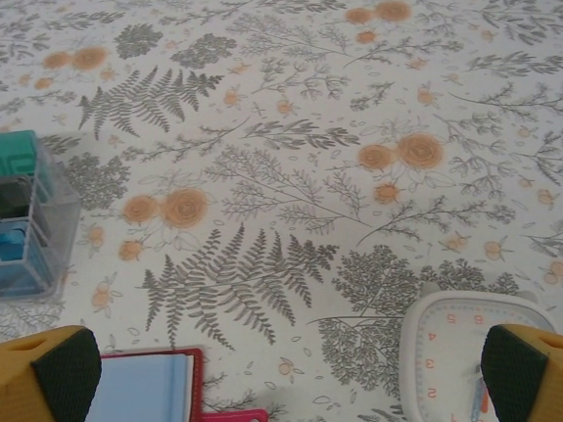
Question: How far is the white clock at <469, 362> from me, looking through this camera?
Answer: 22.9 cm

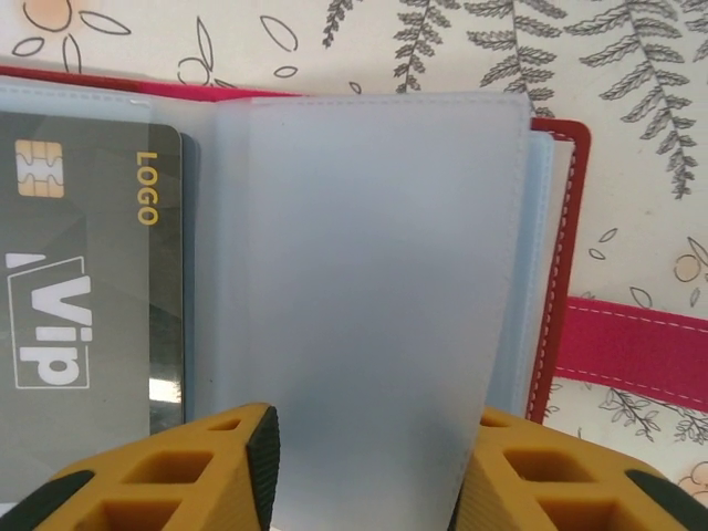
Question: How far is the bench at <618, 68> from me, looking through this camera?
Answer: 10.3 cm

